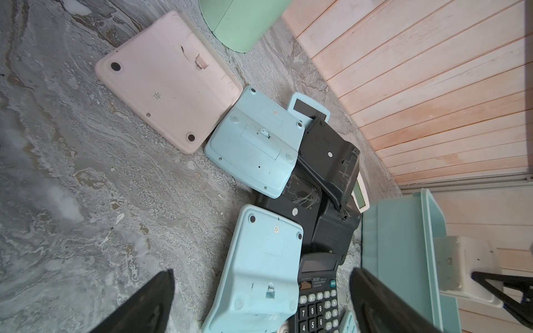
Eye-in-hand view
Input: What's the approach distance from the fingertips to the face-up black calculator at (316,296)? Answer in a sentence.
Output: Counting only the direction the gripper points, the face-up black calculator at (316,296) is ahead of the jaw tips by 0.117 metres.
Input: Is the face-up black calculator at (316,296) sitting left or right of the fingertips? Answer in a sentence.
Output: Relative to the gripper, the face-up black calculator at (316,296) is on the right.
